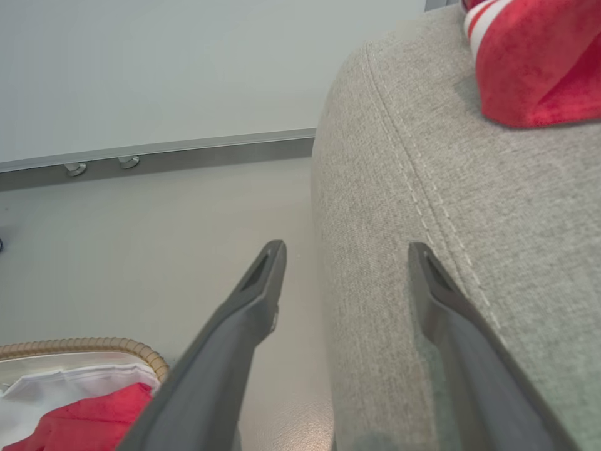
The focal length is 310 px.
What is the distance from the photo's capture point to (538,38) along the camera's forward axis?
8.4 centimetres

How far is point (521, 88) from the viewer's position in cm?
9.5

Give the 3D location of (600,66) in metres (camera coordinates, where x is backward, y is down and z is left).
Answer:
(-0.087, -0.053, -0.099)

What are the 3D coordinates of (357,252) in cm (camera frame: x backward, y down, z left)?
(-13.5, 1.2, -2.6)

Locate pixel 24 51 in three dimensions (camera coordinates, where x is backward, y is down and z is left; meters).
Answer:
(-0.449, -0.243, 0.386)

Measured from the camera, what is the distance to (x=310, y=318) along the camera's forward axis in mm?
424

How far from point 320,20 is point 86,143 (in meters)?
0.45

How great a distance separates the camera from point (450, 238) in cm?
9.8

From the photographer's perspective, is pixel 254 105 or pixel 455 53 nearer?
pixel 455 53

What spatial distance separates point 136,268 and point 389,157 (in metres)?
0.49

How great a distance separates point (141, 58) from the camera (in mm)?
468

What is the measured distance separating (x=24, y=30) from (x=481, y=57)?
58.0cm

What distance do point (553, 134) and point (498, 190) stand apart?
0.100 ft

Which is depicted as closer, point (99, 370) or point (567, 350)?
point (567, 350)

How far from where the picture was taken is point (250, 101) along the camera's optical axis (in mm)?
531

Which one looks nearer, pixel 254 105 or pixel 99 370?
pixel 99 370

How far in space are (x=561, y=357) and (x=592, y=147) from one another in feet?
0.23

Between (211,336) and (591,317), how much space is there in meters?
0.09

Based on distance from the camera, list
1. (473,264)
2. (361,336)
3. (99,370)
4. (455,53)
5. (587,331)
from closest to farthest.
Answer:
(587,331), (473,264), (361,336), (455,53), (99,370)

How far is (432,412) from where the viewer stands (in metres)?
0.08

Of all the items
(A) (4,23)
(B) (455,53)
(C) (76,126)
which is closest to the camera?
(B) (455,53)

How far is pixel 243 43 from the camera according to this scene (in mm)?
459

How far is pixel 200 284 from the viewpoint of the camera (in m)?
0.48
